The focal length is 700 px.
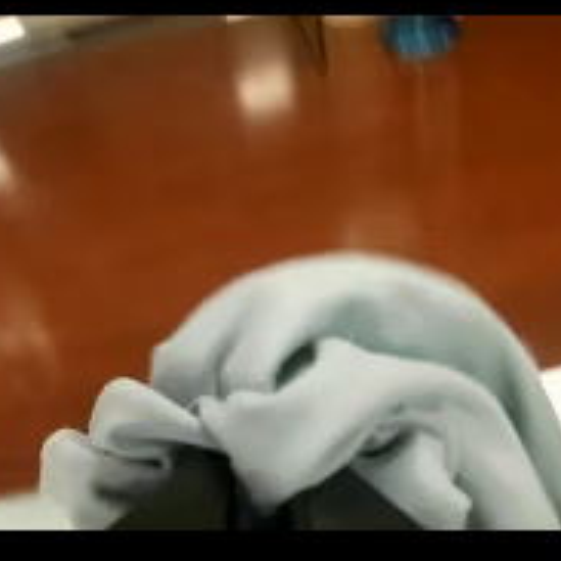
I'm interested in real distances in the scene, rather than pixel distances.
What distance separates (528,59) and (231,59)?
314 mm

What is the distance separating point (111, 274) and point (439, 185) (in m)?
0.287

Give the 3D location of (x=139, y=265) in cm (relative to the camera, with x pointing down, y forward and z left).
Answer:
(-1.3, 58.5, 11.8)

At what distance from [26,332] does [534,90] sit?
512 millimetres

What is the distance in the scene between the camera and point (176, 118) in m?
0.734

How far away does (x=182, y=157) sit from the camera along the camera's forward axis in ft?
2.243

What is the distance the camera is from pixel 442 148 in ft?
2.105

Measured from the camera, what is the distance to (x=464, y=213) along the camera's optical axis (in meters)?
0.579

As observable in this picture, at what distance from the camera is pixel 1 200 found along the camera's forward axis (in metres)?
0.673

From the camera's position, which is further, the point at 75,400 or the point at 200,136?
the point at 200,136

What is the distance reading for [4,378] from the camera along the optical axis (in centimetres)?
51.9

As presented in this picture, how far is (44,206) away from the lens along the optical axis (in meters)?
0.654

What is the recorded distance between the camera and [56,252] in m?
0.610

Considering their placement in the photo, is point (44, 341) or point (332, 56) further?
point (332, 56)

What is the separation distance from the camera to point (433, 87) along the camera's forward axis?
71.1 centimetres

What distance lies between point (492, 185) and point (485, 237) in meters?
0.064

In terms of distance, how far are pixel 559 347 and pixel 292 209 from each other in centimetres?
24.4

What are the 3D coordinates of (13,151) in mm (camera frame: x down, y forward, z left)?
(-133, 725, 276)

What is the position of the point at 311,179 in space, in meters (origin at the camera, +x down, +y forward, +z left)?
(-0.091, 0.636, -0.027)

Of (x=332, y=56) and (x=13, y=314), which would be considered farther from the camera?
(x=332, y=56)

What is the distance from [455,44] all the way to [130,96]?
0.352 m
